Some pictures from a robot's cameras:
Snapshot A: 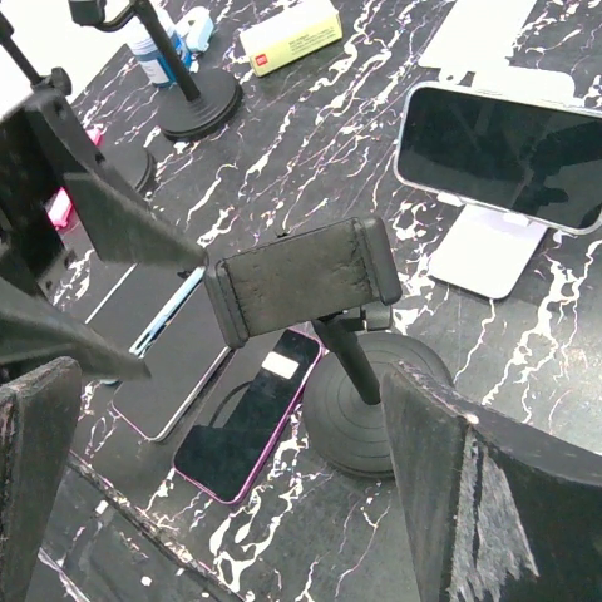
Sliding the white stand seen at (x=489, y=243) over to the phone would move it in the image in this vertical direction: down.
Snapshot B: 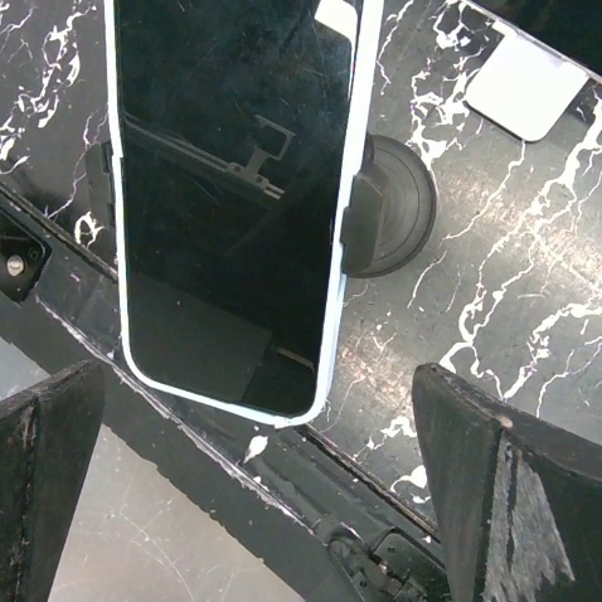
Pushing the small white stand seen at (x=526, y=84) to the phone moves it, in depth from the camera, closer
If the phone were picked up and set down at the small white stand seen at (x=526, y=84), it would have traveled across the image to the right.
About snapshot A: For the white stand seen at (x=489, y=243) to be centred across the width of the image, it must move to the left.
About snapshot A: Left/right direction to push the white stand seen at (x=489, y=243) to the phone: left.
